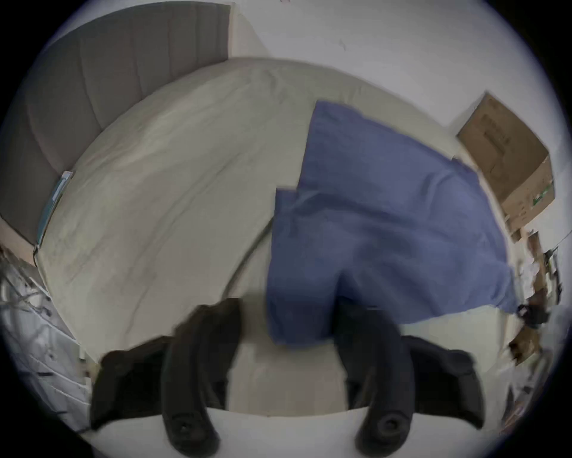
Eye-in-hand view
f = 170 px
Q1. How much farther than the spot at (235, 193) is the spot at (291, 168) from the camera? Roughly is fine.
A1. approx. 1 inch

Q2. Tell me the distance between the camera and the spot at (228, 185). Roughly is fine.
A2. approx. 5 inches

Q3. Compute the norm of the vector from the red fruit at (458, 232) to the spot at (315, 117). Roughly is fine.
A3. not in this picture

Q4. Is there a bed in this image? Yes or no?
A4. yes

